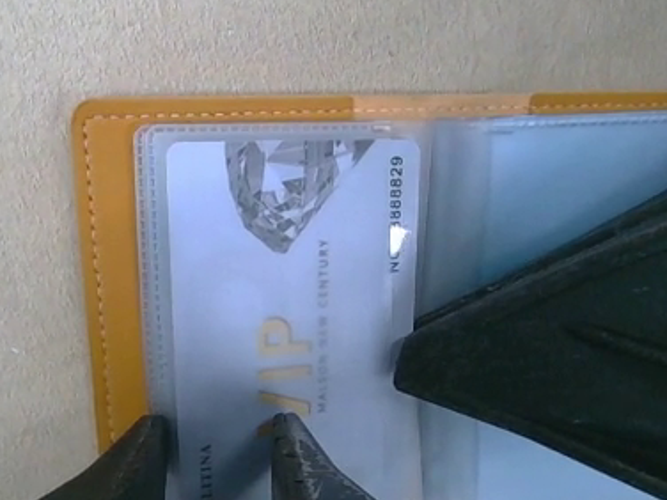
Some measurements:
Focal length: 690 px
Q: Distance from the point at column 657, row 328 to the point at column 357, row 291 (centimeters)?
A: approximately 5.7 centimeters
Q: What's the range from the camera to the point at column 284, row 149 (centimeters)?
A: approximately 14.2 centimeters
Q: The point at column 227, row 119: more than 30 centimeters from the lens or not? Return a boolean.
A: false
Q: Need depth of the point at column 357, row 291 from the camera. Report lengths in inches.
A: approximately 5.9 inches
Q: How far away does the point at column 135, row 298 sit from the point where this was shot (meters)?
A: approximately 0.143 meters
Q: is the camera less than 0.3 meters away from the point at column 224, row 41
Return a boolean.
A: true
